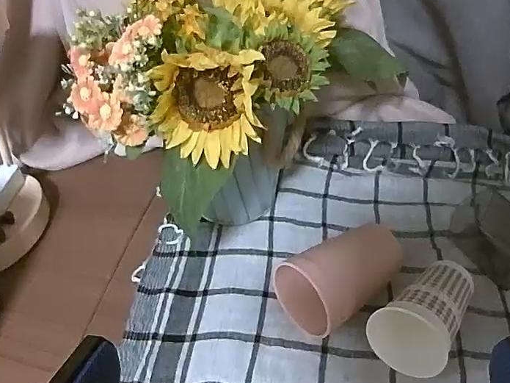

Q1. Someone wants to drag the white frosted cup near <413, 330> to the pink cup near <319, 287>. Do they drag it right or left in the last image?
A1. left

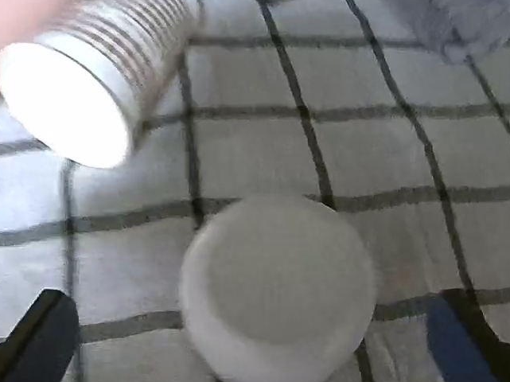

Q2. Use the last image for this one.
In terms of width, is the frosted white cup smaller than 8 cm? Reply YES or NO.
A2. YES

